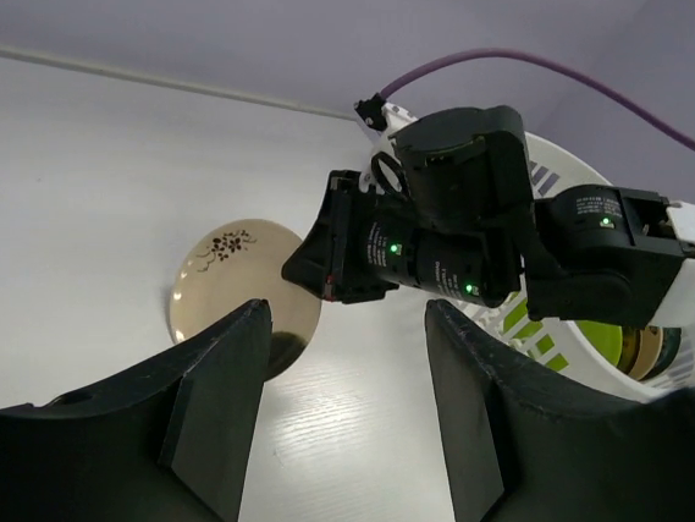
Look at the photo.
please estimate depth for pixel [545, 391]
(Unit: centimeters)
Estimated at 7.5 cm.
Say how far pixel [183, 286] is from pixel [680, 80]. (Unit: centimeters)
About 83.6 cm.
How far from the camera would you say pixel [159, 138] is in centimeters?
Somewhere near 58.6 cm.
How far back from the lens is pixel [346, 141] in centimeters?
About 75.4 cm.
